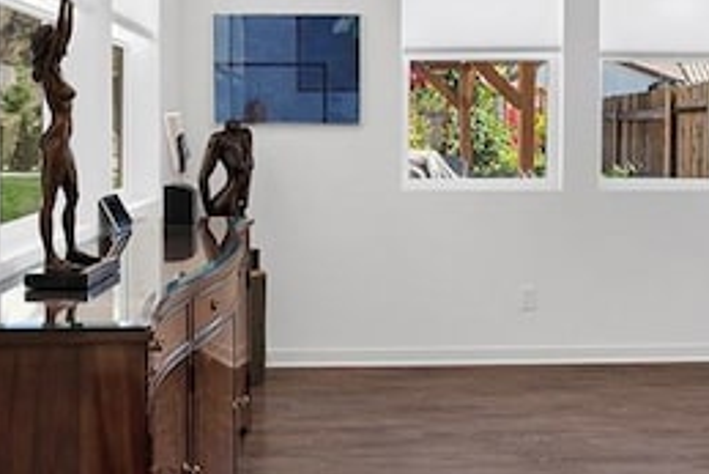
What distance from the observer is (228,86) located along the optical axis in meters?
5.33

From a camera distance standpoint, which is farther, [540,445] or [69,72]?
[540,445]

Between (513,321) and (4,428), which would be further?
(513,321)

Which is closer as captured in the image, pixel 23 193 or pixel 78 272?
pixel 78 272

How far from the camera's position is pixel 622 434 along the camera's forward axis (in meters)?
4.25

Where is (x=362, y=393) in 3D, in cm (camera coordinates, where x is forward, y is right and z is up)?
(492, 4, -75)

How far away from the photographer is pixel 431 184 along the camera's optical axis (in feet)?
17.9

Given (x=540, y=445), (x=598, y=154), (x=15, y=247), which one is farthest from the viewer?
(x=598, y=154)

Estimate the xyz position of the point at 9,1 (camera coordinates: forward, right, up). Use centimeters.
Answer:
(287, -101, 69)

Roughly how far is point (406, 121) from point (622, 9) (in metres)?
1.36

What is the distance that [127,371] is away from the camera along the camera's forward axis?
2.10 meters

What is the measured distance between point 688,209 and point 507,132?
3.58ft

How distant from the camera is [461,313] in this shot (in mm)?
5464

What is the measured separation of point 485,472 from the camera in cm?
377

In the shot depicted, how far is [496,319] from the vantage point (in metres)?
5.47

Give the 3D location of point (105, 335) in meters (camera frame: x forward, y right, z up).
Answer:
(2.08, -0.51, -0.20)

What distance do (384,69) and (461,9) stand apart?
0.54m

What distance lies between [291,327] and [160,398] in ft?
10.4

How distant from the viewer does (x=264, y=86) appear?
5311 mm

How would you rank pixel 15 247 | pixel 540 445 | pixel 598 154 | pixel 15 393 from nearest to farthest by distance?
1. pixel 15 393
2. pixel 15 247
3. pixel 540 445
4. pixel 598 154

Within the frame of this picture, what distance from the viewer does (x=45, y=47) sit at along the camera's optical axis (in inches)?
94.8

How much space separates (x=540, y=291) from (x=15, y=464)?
149 inches

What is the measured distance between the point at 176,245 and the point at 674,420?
2.39 meters
